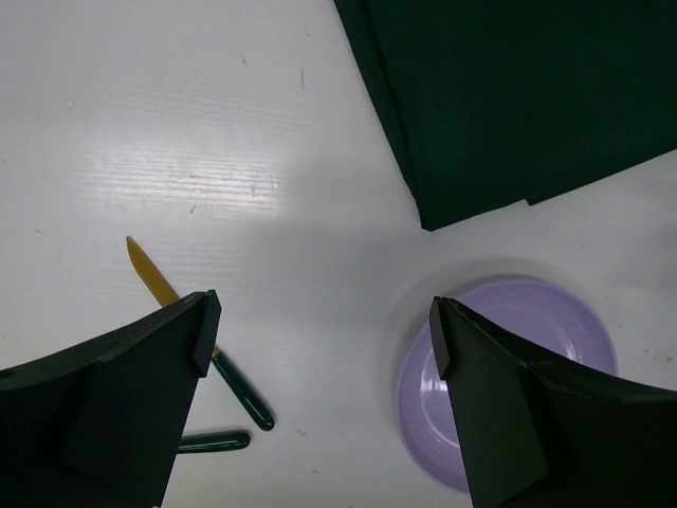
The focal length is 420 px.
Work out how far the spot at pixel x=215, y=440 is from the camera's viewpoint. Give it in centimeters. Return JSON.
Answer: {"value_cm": 35.0}
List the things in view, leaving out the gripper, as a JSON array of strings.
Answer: ["dark green folded cloth", "gold knife with a green handle", "second dark green handle", "round purple dish", "white tabletop"]
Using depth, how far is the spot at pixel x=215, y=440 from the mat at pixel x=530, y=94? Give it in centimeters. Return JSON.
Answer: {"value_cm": 38.5}
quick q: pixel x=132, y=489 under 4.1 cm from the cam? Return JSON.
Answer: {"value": false}
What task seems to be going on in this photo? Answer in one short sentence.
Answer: It looks like a table is being set or cleared.
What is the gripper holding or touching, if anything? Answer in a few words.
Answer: Nothing, as far as can be seen
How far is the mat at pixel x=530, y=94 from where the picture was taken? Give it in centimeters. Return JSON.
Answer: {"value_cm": 32.8}
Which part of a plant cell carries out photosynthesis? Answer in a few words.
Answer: The chloroplast
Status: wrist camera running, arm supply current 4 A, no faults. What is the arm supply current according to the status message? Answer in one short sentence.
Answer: The arm supply current is 4 A.
